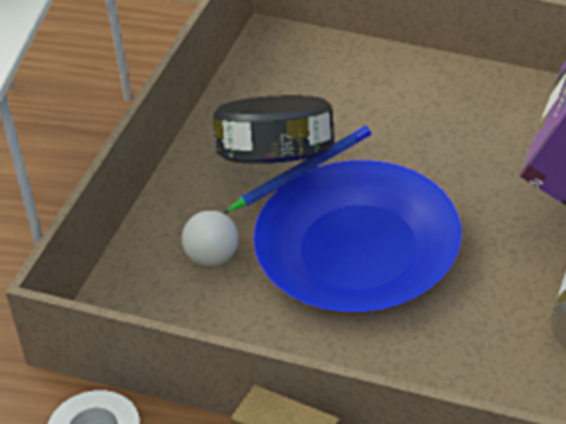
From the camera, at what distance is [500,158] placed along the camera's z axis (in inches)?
47.28

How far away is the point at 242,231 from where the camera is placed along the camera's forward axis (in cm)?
116.7

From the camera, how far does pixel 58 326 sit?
3.452 feet

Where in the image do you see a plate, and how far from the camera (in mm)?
(357, 235), 1151 mm

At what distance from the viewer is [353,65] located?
128.8 cm

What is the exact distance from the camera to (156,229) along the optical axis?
1.175 metres

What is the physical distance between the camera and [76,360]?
107.4cm

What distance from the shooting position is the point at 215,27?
4.167 feet

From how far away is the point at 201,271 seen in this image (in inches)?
45.00
